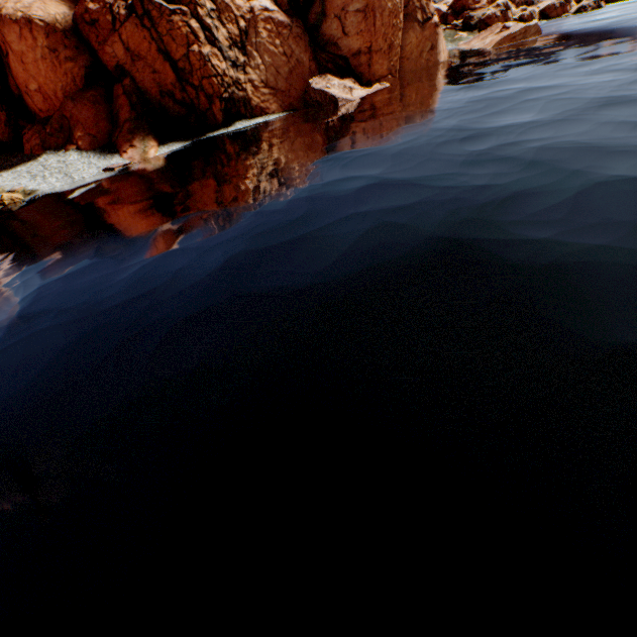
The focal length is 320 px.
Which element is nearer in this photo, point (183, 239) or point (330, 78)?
point (183, 239)

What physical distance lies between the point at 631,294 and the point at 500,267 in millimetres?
3210

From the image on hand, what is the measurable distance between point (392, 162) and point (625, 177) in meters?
11.0

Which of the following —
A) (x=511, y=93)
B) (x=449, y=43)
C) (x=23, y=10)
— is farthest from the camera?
(x=449, y=43)

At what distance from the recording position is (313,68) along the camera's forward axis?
131ft

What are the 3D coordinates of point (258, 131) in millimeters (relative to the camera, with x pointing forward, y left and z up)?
(34542, 6425, 20116)

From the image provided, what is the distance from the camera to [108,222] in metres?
21.3

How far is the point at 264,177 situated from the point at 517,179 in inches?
598

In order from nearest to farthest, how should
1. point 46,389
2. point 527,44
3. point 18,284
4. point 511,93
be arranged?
point 46,389
point 18,284
point 511,93
point 527,44

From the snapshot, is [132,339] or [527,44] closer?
[132,339]

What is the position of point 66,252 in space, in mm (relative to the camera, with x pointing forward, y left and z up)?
(18612, 14603, 3826)

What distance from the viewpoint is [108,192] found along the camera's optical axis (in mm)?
27341

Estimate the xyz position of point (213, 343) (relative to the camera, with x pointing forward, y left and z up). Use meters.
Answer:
(10.26, 3.35, -0.78)

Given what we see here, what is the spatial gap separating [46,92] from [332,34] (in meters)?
35.4

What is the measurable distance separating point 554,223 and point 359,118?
80.1 feet

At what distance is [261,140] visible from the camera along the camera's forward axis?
31.0 metres

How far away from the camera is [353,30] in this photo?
40246 mm

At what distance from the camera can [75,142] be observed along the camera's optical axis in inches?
1464

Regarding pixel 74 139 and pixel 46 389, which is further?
pixel 74 139

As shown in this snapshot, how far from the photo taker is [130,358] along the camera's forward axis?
1050 centimetres

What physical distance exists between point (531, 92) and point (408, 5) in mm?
27975

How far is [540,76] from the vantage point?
1141 inches

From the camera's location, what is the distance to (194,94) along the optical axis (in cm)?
3755
